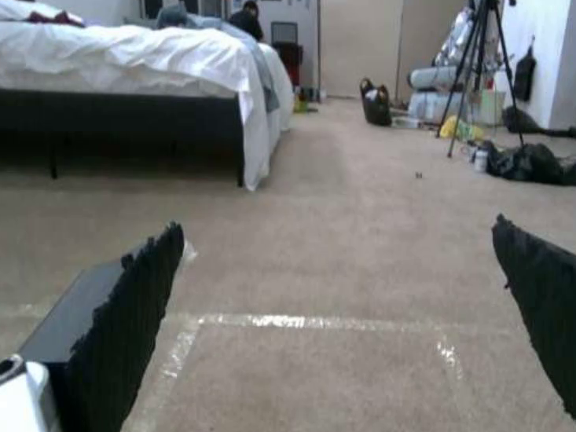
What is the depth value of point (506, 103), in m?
3.84 m
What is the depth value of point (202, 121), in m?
1.92 m
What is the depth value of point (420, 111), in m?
3.82 m
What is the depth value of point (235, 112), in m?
1.89 m
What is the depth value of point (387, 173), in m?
2.20 m
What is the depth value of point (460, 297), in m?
1.07 m
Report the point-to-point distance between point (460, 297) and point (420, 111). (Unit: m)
3.02 m
